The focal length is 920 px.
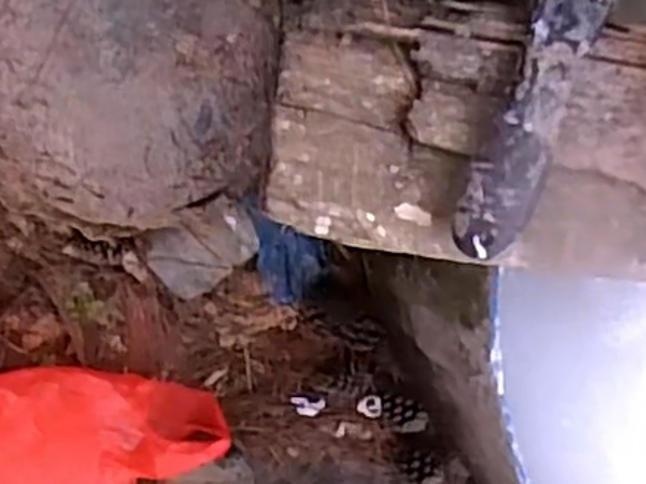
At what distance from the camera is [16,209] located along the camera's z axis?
0.81 metres

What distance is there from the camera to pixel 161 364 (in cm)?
90.2

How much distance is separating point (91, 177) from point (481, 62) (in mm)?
395

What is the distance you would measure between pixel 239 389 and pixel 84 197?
0.29m

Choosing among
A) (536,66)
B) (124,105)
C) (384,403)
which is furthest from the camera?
(384,403)

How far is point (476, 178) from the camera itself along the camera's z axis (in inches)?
14.92

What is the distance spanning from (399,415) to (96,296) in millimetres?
325

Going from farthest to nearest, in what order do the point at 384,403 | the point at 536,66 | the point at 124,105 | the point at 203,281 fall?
1. the point at 384,403
2. the point at 203,281
3. the point at 124,105
4. the point at 536,66

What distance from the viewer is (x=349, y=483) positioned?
0.96m

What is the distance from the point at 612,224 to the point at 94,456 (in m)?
0.62

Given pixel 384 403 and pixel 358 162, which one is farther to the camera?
pixel 384 403

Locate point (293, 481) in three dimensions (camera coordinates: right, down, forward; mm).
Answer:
(-31, 248, 945)

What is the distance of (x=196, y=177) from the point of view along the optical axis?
28.55 inches

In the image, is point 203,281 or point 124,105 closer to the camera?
point 124,105

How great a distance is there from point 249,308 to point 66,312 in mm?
176

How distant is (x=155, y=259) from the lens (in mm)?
817

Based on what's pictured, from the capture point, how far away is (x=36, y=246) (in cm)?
82.5

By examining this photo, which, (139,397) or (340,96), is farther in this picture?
(139,397)

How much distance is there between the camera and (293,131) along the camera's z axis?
388 millimetres

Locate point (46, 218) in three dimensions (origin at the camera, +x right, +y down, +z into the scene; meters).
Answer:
(-0.252, -0.021, 0.819)

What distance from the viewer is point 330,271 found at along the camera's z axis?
2.877 ft

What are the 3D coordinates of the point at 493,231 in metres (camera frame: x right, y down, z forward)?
(0.068, -0.004, 0.379)

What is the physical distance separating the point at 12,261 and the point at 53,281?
42 mm
